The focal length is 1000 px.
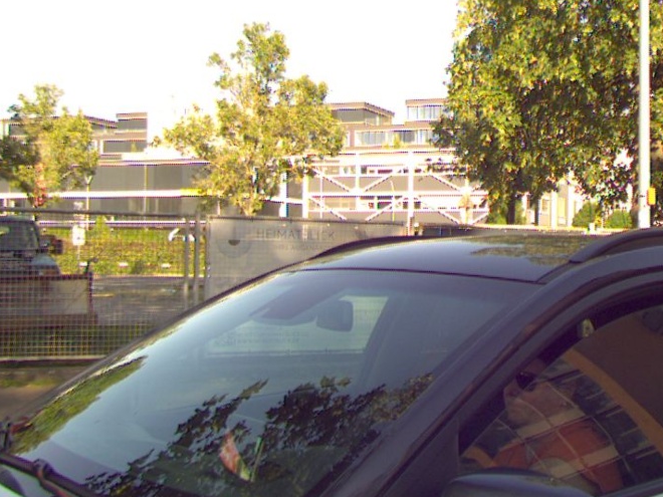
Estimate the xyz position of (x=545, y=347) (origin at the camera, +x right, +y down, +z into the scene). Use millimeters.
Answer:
(797, 353, 3620)

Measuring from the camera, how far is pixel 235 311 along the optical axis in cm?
256

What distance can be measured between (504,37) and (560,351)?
14219 mm

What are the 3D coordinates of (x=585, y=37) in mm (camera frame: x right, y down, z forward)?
(4244, -3374, 16245)

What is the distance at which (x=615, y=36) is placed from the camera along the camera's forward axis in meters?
16.5

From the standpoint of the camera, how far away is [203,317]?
264cm

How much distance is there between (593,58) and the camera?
15675mm

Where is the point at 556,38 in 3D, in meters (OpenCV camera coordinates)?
(4.30, -3.83, 18.65)

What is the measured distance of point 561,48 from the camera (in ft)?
52.7

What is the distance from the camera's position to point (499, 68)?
55.1ft

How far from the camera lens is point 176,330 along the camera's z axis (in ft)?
8.37

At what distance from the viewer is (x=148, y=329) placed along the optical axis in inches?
110

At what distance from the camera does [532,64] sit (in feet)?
51.1
